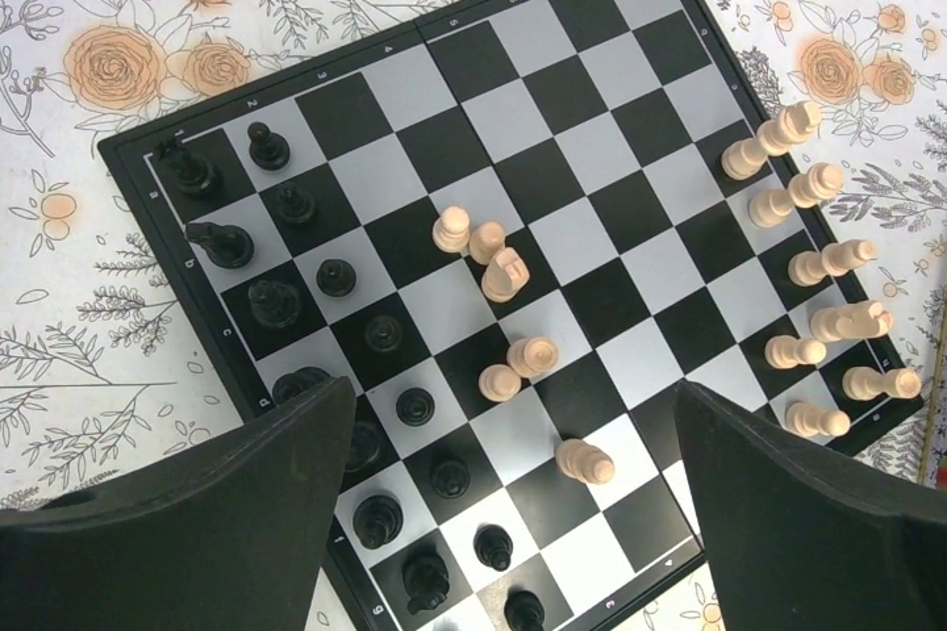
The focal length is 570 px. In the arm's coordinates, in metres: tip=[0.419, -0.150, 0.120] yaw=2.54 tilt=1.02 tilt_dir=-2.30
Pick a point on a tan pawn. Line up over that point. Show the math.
Tan pawn: pixel (532, 354)
Spot straight below the gripper: (474, 395)
Error right in the picture ≈ 0.019 m
Error up in the picture ≈ 0.015 m
Picture right, in the arm's axes = (cos(yaw), sin(yaw)) = (cos(2.54), sin(2.54)) = (-0.824, 0.566)
Picture up, in the arm's axes = (-sin(yaw), cos(yaw)) = (-0.566, -0.824)
Move = error right · picture right + error up · picture up = 0.019 · (-0.824, 0.566) + 0.015 · (-0.566, -0.824) = (-0.024, -0.002) m
New position = tip + move = (0.419, -0.150) + (-0.024, -0.002) = (0.395, -0.152) m
Length of the move = √((-0.024)² + (-0.002)²) = 0.024 m
Already lined up (within 0.02 m)? 0.024 ≥ 0.02, so no
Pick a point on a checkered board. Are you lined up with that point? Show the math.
Checkered board: pixel (547, 112)
Spot straight below the gripper: (474, 395)
Error right in the picture ≈ 0.033 m
Error up in the picture ≈ 0.131 m
Picture right, in the arm's axes = (cos(yaw), sin(yaw)) = (cos(2.54), sin(2.54)) = (-0.824, 0.566)
Picture up, in the arm's axes = (-sin(yaw), cos(yaw)) = (-0.566, -0.824)
Move = error right · picture right + error up · picture up = 0.033 · (-0.824, 0.566) + 0.131 · (-0.566, -0.824) = (-0.101, -0.089) m
New position = tip + move = (0.419, -0.150) + (-0.101, -0.089) = (0.318, -0.239) m
Length of the move = √((-0.101)² + (-0.089)²) = 0.135 m
Lined up (within 0.02 m)? 0.135 ≥ 0.02, so no
